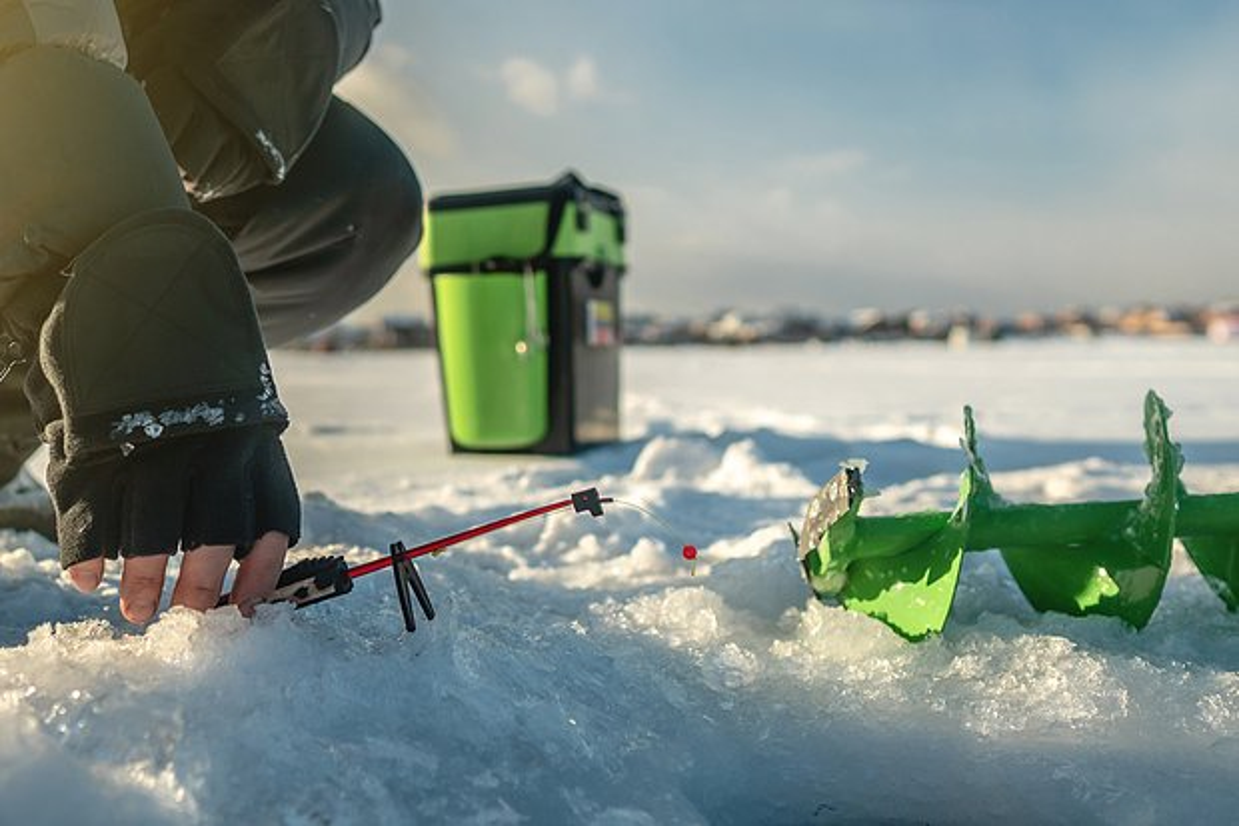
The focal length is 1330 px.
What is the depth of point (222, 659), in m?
0.555
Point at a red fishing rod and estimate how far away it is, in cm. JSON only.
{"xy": [400, 561], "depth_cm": 61.0}
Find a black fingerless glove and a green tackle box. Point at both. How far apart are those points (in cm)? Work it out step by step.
Black fingerless glove: pixel (158, 399), depth ≈ 56.7 cm
Green tackle box: pixel (528, 315), depth ≈ 190.8 cm
Offset in the image plane ≈ 15.0 cm
Depth offset = 190.8 - 56.7 = 134.1 cm
Distance = √(offset in the image plane² + depth offset²) = √(15.0² + 134.1²) = 134.9 cm
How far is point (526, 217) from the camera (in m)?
1.910
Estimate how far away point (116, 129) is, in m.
0.608
